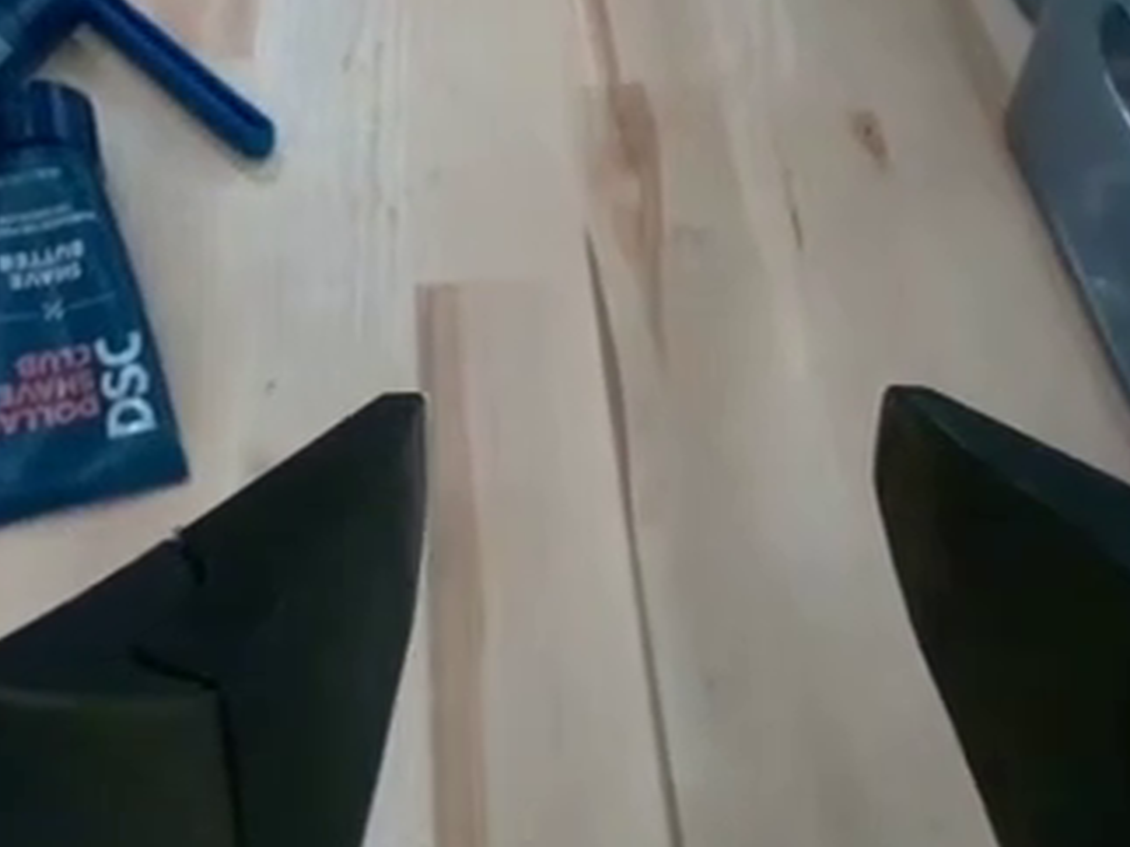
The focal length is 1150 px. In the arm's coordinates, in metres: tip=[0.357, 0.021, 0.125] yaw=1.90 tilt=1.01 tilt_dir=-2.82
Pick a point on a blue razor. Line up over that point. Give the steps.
Blue razor: at (127, 43)
Where the gripper would land: (613, 790)
Gap right in the image ≈ -0.130 m
Gap up in the image ≈ 0.185 m
Image right, in the arm's axes = (cos(yaw), sin(yaw)) = (cos(1.90), sin(1.90)) = (-0.323, 0.946)
Image up, in the arm's axes = (-sin(yaw), cos(yaw)) = (-0.946, -0.323)
Move = gap right × image right + gap up × image up = -0.130 × (-0.323, 0.946) + 0.185 × (-0.946, -0.323) = (-0.133, -0.183) m
New position = tip + move = (0.357, 0.021) + (-0.133, -0.183) = (0.224, -0.162) m
Length of the move = √((-0.133)² + (-0.183)²) = 0.226 m
Lined up to begin with (within 0.02 m)? 0.226 ≥ 0.02, so no
